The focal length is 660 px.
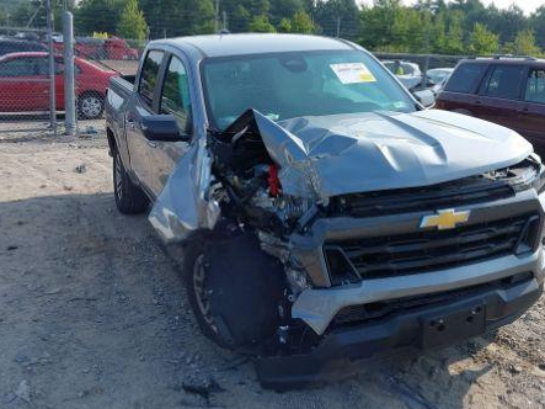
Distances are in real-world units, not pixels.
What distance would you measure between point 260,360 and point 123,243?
3.30m

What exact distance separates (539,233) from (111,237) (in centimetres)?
430

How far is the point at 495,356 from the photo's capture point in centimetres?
403

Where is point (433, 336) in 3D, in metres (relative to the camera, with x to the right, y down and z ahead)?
(0.81, 0.67, 3.28)

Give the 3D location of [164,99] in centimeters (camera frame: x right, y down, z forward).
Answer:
(-89, -87, 554)

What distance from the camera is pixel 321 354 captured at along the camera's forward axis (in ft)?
10.5

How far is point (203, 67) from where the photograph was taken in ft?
16.1

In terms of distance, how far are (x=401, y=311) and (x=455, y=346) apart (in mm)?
1094

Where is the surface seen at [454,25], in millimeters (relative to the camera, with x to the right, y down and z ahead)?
(16430, -16151, 58914)

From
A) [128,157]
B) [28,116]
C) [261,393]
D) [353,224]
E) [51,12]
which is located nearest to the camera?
[353,224]

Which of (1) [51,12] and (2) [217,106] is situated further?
(1) [51,12]

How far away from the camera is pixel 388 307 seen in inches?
129

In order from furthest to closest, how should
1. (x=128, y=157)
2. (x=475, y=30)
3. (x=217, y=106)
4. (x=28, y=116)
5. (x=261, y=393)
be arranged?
(x=475, y=30)
(x=28, y=116)
(x=128, y=157)
(x=217, y=106)
(x=261, y=393)

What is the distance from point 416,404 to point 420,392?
136 millimetres

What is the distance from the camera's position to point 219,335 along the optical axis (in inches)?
146

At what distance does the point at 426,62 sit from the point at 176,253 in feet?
45.1

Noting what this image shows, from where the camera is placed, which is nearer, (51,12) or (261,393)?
(261,393)

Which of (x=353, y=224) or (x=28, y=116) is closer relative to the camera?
(x=353, y=224)

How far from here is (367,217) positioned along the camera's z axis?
10.5 feet

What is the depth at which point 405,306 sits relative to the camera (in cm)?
330

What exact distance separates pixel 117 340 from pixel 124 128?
2866 mm

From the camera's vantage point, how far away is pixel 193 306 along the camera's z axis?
4.06 metres

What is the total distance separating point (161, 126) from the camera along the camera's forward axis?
14.2ft
